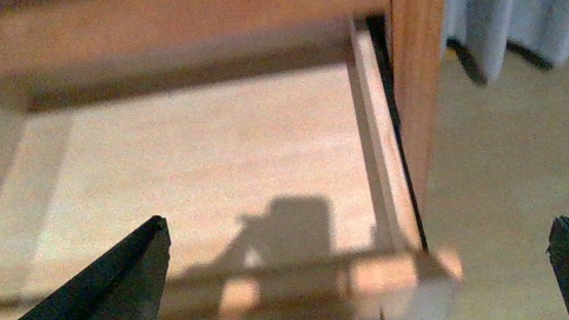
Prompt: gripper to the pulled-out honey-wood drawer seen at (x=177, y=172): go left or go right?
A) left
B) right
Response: A

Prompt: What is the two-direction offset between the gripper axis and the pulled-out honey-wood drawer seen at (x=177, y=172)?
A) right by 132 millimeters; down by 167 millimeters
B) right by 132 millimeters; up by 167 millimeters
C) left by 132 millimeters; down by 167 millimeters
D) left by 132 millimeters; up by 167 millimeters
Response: C

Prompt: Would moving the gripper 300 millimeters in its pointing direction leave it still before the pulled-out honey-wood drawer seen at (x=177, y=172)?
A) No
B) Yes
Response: A

